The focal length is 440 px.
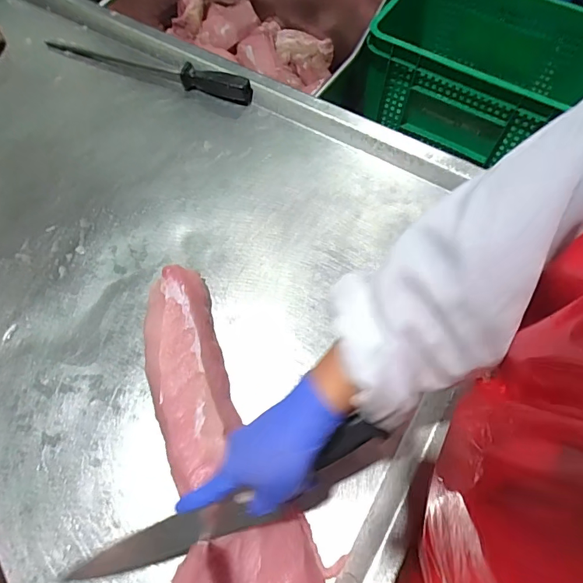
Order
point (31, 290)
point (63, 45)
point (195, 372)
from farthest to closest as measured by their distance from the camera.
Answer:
1. point (63, 45)
2. point (31, 290)
3. point (195, 372)

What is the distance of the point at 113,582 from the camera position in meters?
0.463

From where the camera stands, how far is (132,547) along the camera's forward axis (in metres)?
0.432

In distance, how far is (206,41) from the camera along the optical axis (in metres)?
1.369

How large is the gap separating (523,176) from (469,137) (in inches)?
34.84

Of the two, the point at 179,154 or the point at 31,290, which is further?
the point at 179,154

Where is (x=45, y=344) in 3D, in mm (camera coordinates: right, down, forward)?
(-325, 71, 576)

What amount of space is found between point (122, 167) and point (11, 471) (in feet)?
1.479

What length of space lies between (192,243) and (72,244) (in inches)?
6.92

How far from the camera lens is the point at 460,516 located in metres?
0.305

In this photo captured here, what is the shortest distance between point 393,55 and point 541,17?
1.537 feet

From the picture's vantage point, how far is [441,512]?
343 mm

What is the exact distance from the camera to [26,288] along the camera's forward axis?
612 millimetres

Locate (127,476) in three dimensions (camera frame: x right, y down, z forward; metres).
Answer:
(-0.190, 0.215, 0.506)

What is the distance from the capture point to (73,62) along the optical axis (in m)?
0.796

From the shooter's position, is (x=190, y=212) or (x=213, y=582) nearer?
(x=213, y=582)

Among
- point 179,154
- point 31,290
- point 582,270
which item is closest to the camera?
point 582,270

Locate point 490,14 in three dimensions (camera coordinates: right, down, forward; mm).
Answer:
(525, -730, 1148)

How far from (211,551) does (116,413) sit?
0.677 feet

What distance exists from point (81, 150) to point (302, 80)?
0.859 metres

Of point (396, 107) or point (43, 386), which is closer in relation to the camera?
point (43, 386)

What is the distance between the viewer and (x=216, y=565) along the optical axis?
0.421 meters

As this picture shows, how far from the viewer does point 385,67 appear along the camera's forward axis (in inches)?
40.24
